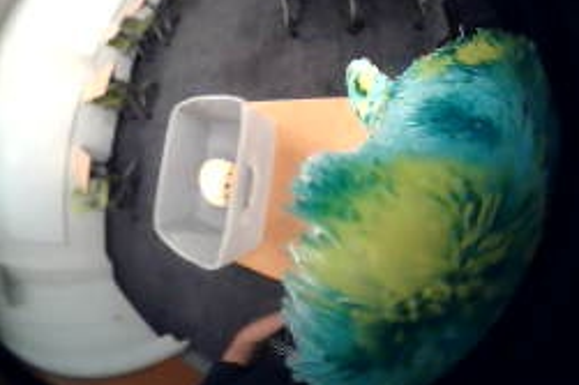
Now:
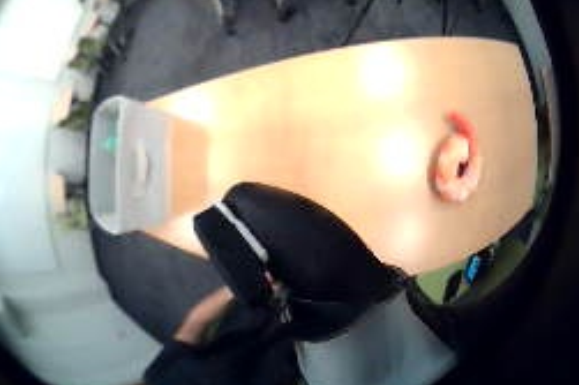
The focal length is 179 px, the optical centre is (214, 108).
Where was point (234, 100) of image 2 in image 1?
[360, 126]
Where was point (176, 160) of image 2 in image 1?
[278, 180]
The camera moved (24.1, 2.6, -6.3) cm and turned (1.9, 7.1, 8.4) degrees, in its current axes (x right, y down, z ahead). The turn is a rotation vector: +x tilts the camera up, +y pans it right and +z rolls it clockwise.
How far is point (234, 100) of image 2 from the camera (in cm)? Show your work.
Match in image 1: (360, 126)
Lens distortion: too large to triangulate
Depth ≈ 43.0 cm
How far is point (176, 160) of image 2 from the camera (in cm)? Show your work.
Match in image 1: (278, 180)
Lens distortion: too large to triangulate
Depth ≈ 48.6 cm
